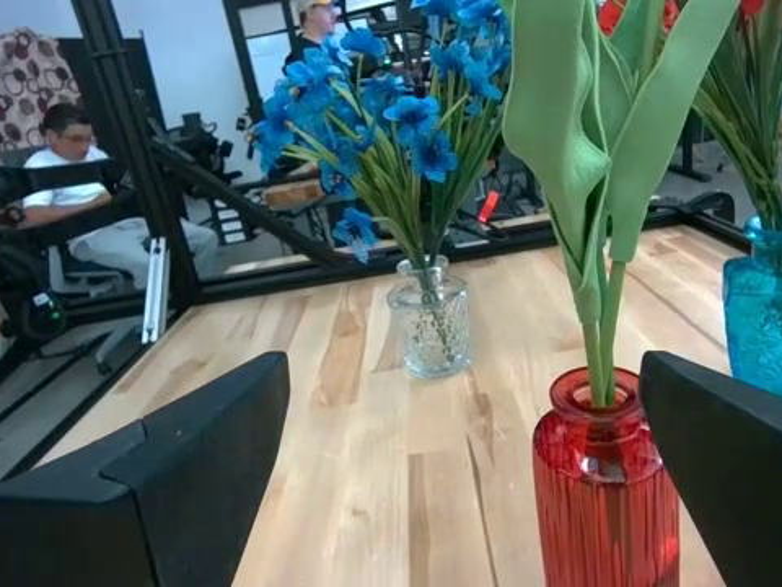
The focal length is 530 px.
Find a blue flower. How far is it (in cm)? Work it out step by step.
Position in the image: (435, 160)
Edge pixels: (428, 135), (440, 181)
Apparent size = √((440 - 428)² + (181 - 135)²) = 48 px
Actual size ≈ 3.0 cm
Depth = focal length × actual size / apparent size = 530 × 3.0 / 48 = 33.1 cm
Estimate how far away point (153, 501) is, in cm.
6.2
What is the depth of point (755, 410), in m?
0.078
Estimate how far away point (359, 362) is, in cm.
52.4
